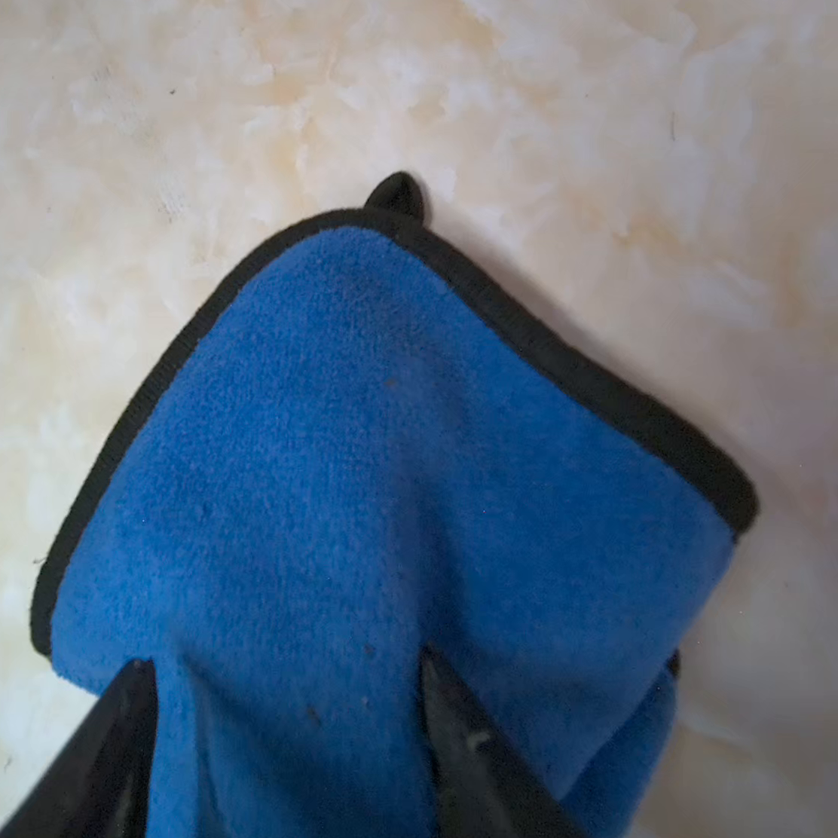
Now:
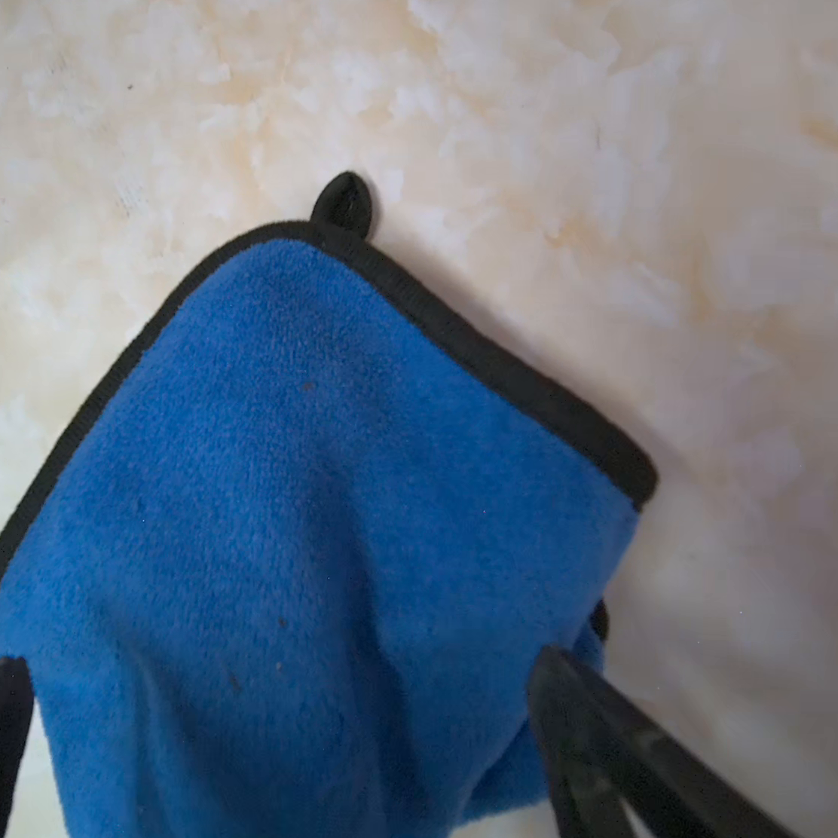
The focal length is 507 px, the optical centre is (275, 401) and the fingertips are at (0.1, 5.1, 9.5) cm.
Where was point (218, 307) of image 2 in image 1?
[288, 294]
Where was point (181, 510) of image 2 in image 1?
[251, 516]
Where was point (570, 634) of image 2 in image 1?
[655, 671]
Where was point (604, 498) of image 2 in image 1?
[707, 527]
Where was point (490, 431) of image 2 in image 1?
[578, 448]
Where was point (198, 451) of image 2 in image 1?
[270, 452]
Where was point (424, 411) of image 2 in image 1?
[501, 423]
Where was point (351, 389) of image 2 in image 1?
[433, 391]
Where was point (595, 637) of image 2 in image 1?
[669, 674]
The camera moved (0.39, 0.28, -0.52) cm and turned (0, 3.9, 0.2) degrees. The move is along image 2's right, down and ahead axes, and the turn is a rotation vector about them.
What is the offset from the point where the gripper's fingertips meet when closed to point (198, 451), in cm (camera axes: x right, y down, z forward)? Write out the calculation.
Same point in image 1: (270, 452)
Lens distortion: small, but non-square pixels can throw off triangulation
Depth ~ 12.7 cm
Right of the camera = (x - centre x) * depth / focal length = (198 - 275) * 12.7 / 507 = -1.9 cm
Down from the camera = (y - centre y) * depth / focal length = (451 - 401) * 12.7 / 507 = 1.3 cm
From the fingertips = (right, down, depth) - fingertips = (-1.9, 1.3, 12.7) - (0.1, 5.1, 9.5) = (-2.0, -3.8, 3.2) cm
Between the fingers? no
